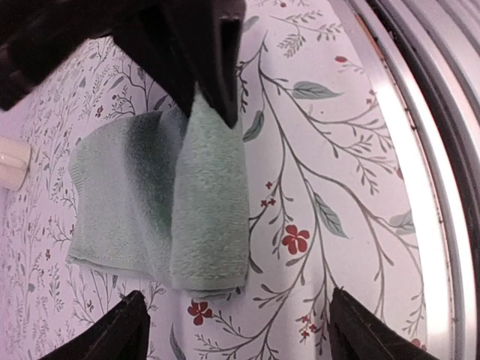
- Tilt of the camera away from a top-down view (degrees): 31 degrees
